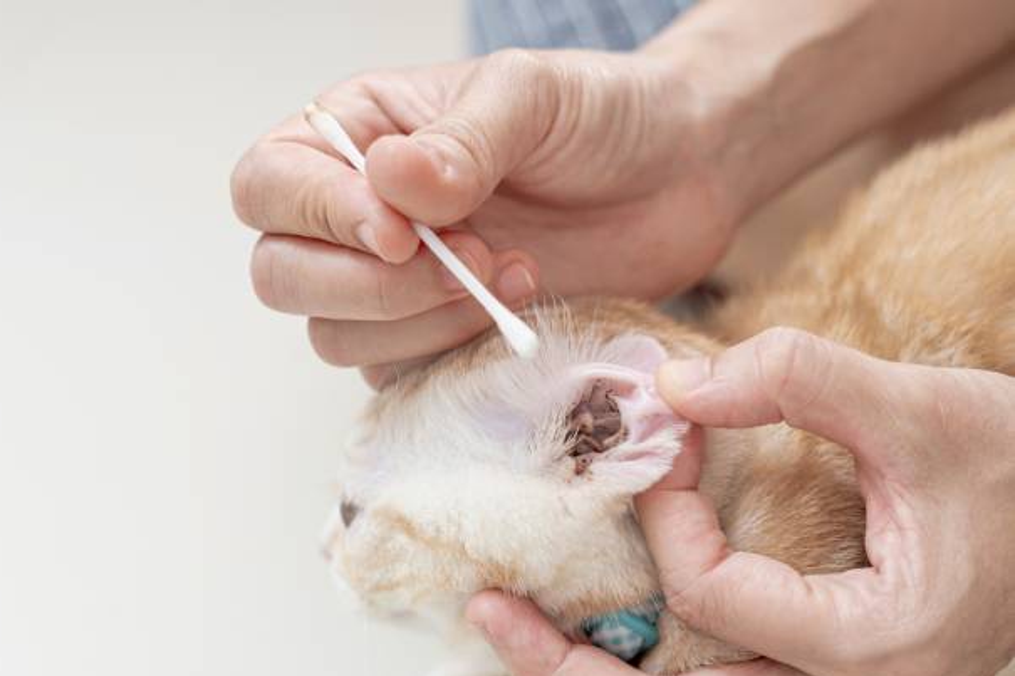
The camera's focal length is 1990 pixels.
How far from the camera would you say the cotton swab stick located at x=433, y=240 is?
42.7cm from the camera.
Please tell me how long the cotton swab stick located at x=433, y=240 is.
7.0cm end to end.
